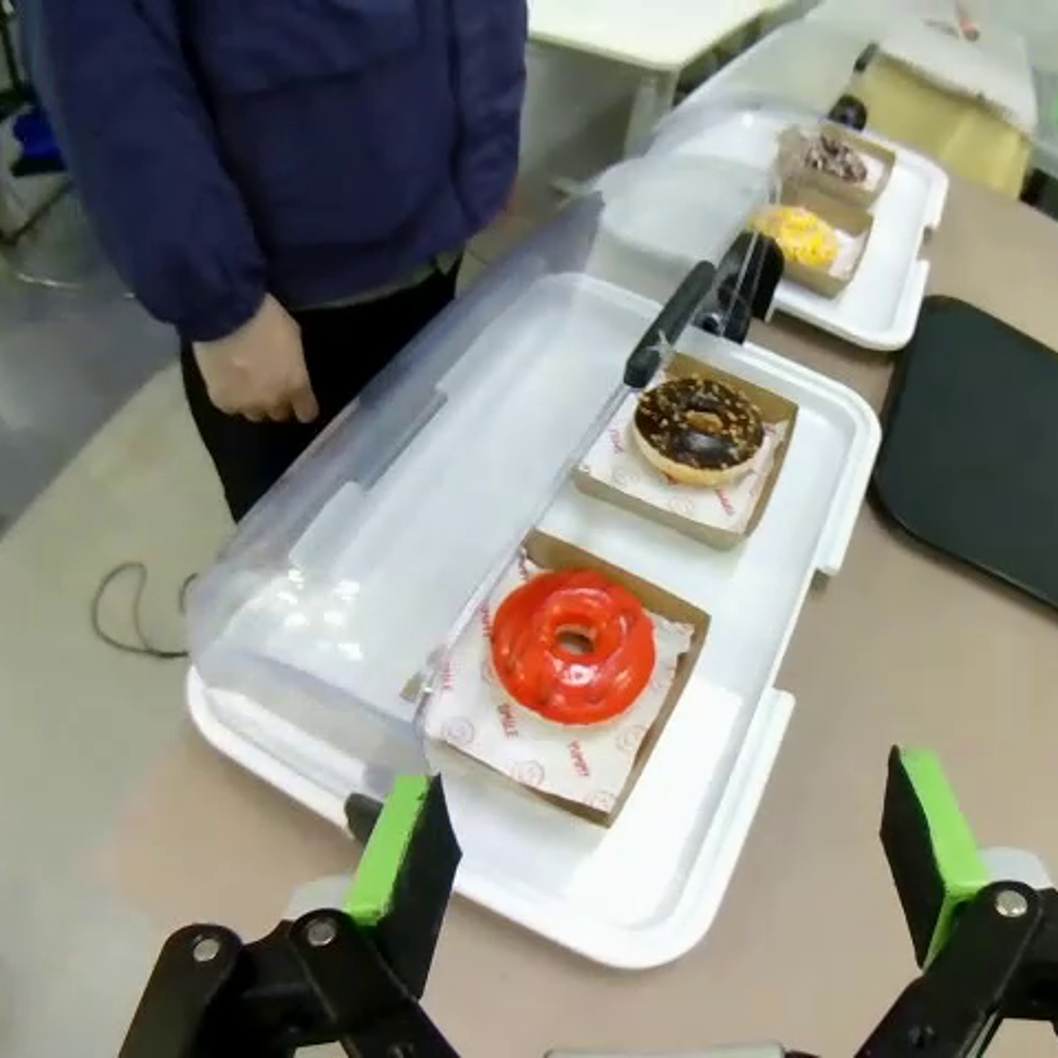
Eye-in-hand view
The real width of the donut near x=569, y=638 is roughly 8.9 centimeters.
Of the black tray near x=1006, y=468 and the white tray near x=629, y=893, the more remote from the camera is the black tray.
In camera coordinates, the donut near x=569, y=638 has a depth of 44.6 centimeters.
The Euclidean distance from the donut near x=569, y=638 to the white tray near x=629, y=893 measures 14.5 centimeters.
